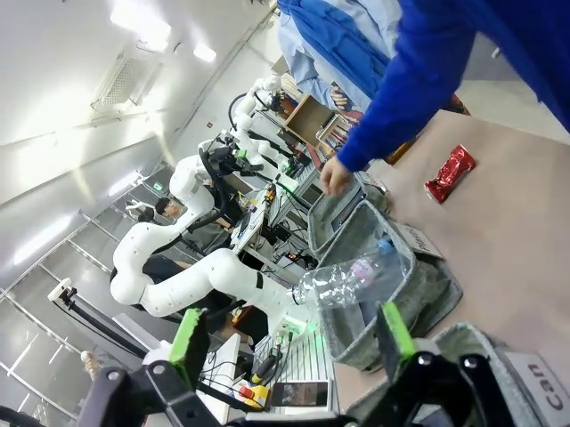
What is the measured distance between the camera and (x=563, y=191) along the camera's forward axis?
0.348 m

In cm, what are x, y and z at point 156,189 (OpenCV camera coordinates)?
(-199.0, -48.2, 470.8)

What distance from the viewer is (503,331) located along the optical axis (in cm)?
33.5

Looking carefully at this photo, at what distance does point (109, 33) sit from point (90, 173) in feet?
6.219

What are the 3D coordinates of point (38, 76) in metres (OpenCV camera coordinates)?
(-1.807, -1.065, 1.695)

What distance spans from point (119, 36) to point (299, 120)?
179.2 centimetres

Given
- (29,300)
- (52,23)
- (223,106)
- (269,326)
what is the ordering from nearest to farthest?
(269,326) < (52,23) < (29,300) < (223,106)

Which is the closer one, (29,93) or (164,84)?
(29,93)

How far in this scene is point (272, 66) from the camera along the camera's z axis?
15.528 ft

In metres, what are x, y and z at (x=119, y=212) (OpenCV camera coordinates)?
(-2.271, -0.123, 4.044)

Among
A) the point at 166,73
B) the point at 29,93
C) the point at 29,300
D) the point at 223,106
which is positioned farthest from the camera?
the point at 223,106

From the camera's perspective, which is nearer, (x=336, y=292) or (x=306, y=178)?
(x=336, y=292)

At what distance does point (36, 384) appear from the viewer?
1.942m

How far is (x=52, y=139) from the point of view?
234.5 cm

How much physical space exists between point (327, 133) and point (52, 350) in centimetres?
307.7

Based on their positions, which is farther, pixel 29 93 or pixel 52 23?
pixel 29 93

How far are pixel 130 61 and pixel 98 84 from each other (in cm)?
43.4

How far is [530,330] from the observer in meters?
0.298

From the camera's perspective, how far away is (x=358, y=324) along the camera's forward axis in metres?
0.616

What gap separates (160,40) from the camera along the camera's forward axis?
2883 millimetres

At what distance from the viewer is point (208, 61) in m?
4.316

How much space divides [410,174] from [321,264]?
1.110 ft

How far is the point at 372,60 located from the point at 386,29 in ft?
0.435
